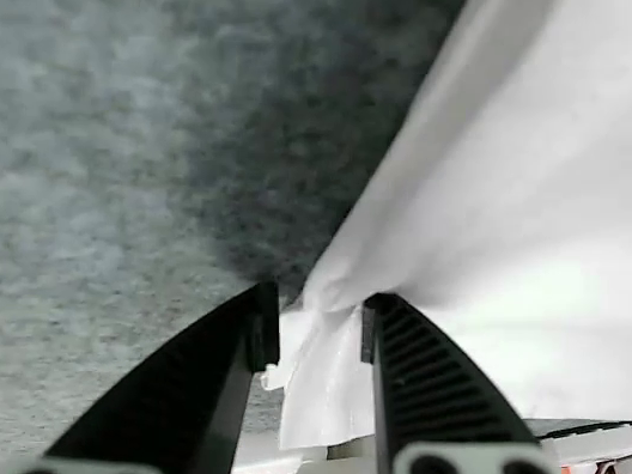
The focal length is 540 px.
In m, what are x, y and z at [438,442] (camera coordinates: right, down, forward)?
(0.018, 0.030, 0.082)

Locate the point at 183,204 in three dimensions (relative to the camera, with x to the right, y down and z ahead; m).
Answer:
(-0.022, -0.005, 0.090)

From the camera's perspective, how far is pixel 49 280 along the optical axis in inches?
4.15

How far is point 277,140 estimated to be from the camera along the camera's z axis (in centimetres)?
7.9

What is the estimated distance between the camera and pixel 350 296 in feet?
0.399

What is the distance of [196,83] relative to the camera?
0.222 ft

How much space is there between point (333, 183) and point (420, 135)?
0.017m

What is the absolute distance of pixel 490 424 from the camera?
85 mm

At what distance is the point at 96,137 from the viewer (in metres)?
0.073

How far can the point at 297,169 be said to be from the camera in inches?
3.40

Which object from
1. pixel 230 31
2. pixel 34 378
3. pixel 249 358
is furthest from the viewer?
pixel 34 378

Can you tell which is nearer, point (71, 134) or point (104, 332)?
point (71, 134)

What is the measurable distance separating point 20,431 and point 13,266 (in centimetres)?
12.5

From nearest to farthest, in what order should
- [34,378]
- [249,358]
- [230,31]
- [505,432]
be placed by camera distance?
[230,31], [505,432], [249,358], [34,378]

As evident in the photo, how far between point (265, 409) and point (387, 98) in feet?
0.542

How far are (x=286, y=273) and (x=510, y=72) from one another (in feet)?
0.205

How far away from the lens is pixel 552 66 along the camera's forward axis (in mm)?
73

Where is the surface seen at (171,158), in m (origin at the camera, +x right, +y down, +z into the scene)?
(-0.021, -0.012, 0.079)

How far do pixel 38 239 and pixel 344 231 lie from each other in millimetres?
54

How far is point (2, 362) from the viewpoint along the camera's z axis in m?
0.137

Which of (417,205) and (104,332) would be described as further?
(104,332)
